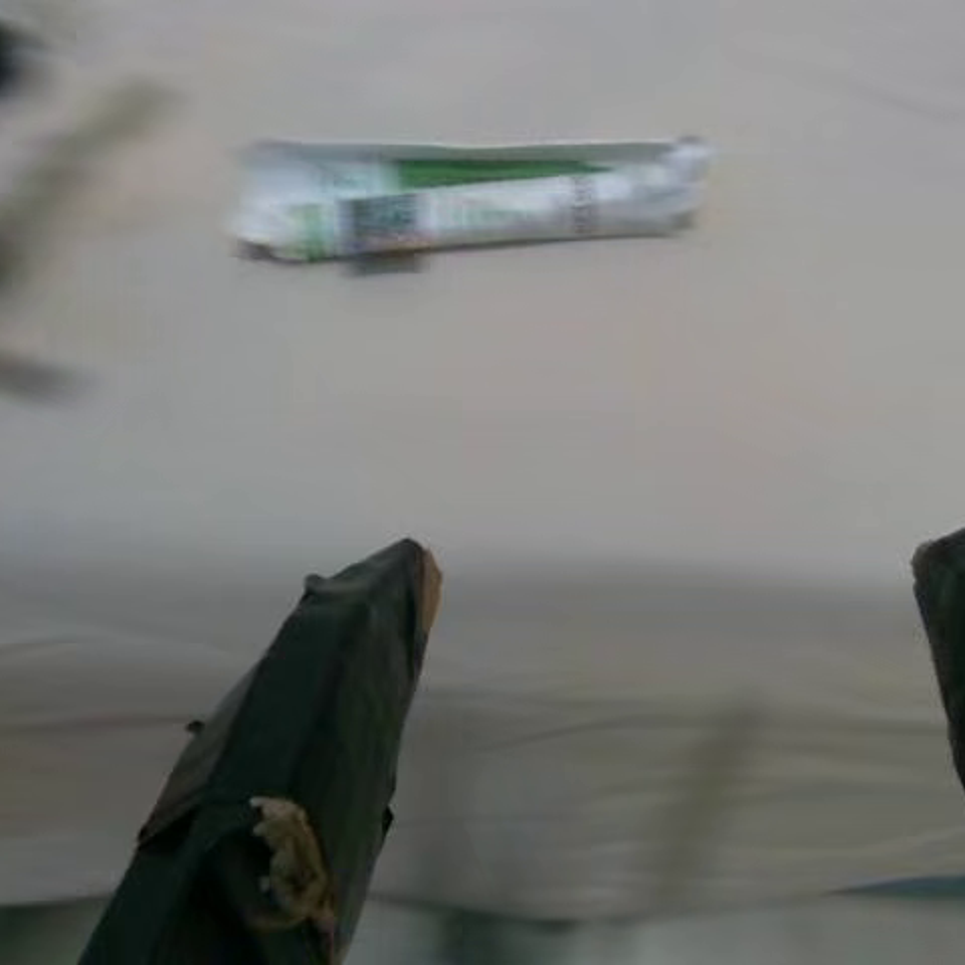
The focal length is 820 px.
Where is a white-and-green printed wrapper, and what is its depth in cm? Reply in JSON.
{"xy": [316, 202], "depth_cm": 25.5}
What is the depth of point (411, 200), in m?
0.250
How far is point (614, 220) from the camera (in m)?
0.258
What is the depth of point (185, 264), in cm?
24.4
